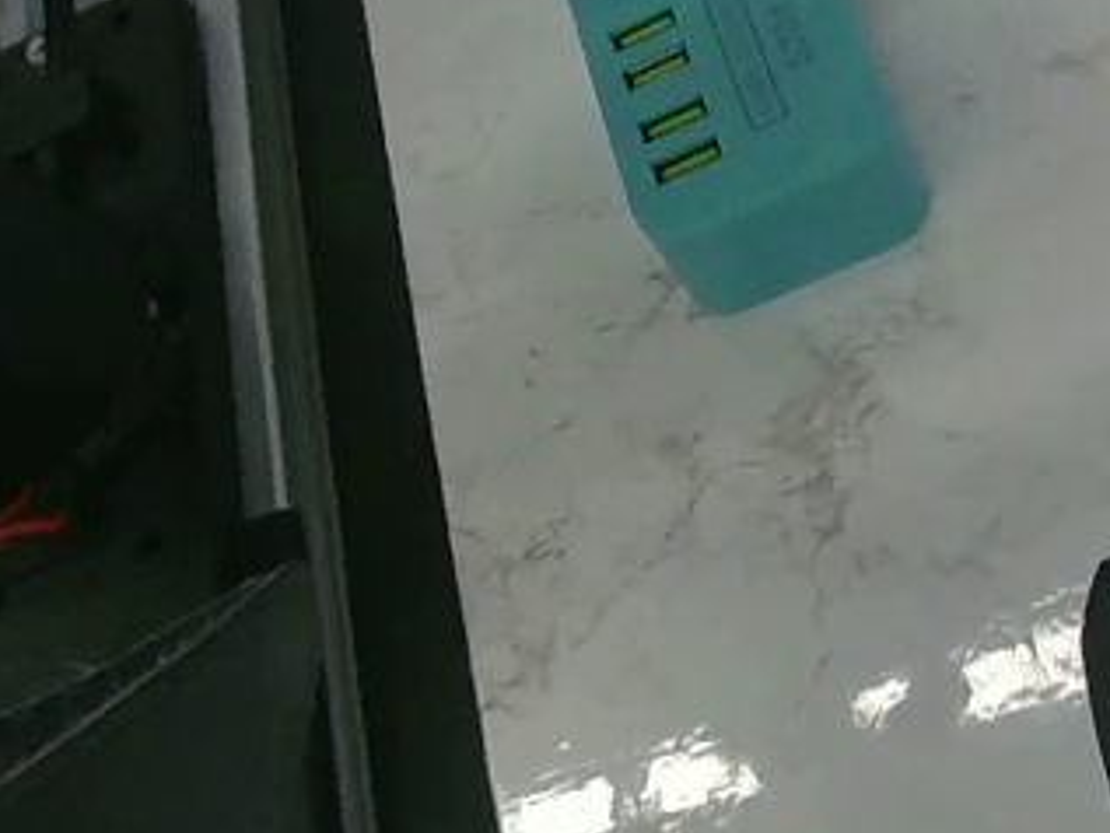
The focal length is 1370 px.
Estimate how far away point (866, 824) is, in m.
0.222
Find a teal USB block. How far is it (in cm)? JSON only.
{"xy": [772, 176], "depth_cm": 23.4}
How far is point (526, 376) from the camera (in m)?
0.274
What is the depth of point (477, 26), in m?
0.310
